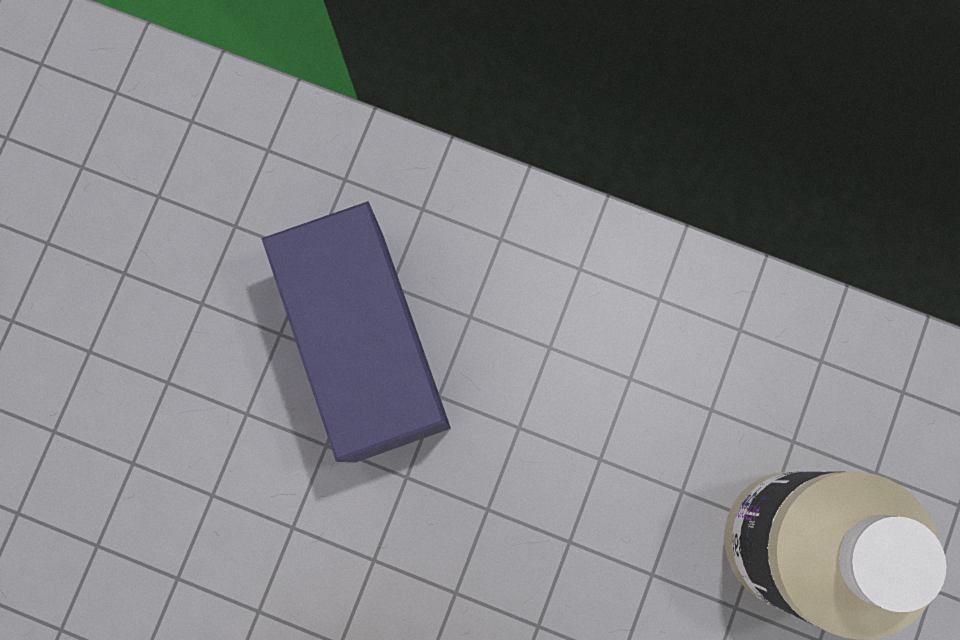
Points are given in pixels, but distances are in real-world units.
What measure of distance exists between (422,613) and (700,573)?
12.1cm

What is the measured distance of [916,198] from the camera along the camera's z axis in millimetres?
917

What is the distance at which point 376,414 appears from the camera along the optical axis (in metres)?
0.402

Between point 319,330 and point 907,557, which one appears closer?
point 907,557

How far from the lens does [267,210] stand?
1.574 ft

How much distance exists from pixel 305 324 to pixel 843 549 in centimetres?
21.0

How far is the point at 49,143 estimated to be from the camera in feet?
1.590

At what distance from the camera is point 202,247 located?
0.478 m

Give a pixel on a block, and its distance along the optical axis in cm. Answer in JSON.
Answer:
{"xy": [355, 334], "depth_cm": 40.7}

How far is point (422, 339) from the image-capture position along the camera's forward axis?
0.471m

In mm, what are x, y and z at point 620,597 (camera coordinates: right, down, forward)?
(61, 119, 455)

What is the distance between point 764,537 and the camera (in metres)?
0.394

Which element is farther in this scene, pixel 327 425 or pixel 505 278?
pixel 505 278

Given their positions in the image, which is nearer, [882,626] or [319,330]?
[882,626]

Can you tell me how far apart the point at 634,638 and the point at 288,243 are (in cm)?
22.2

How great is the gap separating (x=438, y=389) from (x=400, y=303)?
0.234 feet

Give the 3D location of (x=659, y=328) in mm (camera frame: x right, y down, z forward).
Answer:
(80, 4, 471)

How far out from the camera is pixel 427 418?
402 millimetres
